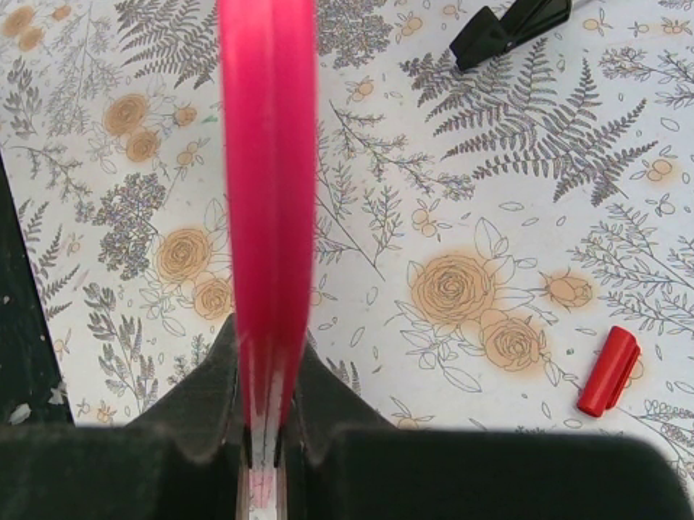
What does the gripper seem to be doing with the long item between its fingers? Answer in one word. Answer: Holding
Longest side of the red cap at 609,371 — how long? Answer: My estimate is 4.3 cm.
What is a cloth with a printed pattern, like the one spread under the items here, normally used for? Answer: Covering and protecting a table
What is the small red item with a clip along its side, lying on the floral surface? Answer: A pen or marker cap
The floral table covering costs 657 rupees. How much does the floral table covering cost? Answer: The floral table covering costs 657 rupees.
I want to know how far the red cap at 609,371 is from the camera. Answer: The depth is 25.6 cm.
